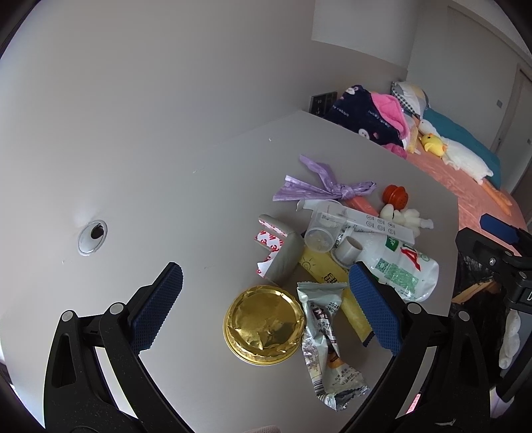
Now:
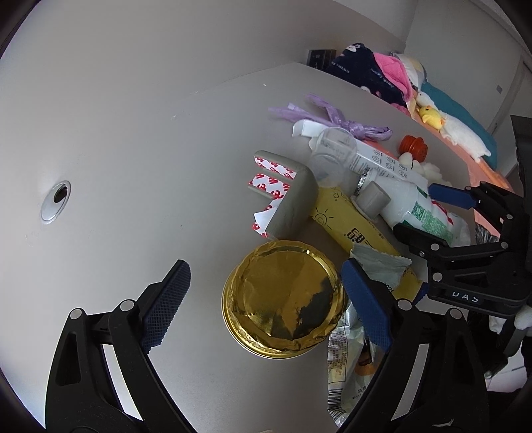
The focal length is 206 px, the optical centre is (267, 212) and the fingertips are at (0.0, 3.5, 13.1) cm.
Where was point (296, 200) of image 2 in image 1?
[286, 255]
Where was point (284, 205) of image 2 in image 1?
[278, 258]
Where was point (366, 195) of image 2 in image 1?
[342, 248]
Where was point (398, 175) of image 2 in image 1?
[376, 230]
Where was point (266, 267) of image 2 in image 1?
[254, 301]
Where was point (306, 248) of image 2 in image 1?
[281, 292]
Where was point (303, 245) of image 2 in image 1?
[280, 290]
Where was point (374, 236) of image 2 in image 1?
[346, 279]
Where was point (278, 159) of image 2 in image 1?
[275, 222]
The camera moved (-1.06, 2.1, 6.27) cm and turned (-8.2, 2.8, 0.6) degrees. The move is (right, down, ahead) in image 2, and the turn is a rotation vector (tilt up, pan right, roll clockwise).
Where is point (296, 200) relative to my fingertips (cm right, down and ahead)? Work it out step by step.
Match in image 1: (286, 255)
Lens distortion: small
Corrected for the turn = (286, 255) rotated by (8.2, -2.8, -0.6) degrees = (276, 225)
Shift in y = 225 - 200 = 25 px
Pixels from centre = 225 - 212 = 13 px
Depth = (focal length × move down - pixels from centre × move ahead) / shift = (206 × 2.1 - 13 × 6.27) / 25 = (432.6 - 81.51) / 25 = 351.09 / 25 = 14.0 cm
Right of the camera = (x - centre x) × depth / focal length = (296 - 267) × 14.0 / 206 = 2.0 cm
Down from the camera = (y - centre y) × depth / focal length = (200 - 212) × 14.0 / 206 = -0.8 cm
From the fingertips = (right, down, depth) - fingertips = (2.0, -0.8, 14.0) - (0.0, 3.5, 13.1) = (2.0, -4.3, 0.9) cm
Is that point where the fingertips would close? no
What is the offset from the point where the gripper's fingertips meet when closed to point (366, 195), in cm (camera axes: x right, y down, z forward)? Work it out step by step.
Match in image 1: (342, 248)
Lens distortion: too large to triangulate
Depth by eye ≈ 15.1 cm
Right of the camera ≈ 8.0 cm
Down from the camera ≈ -1.3 cm
From the fingertips = (right, down, depth) - fingertips = (8.0, -1.3, 15.1) - (0.0, 3.5, 13.1) = (8.0, -4.8, 2.0) cm
Is that point where the fingertips would close? no
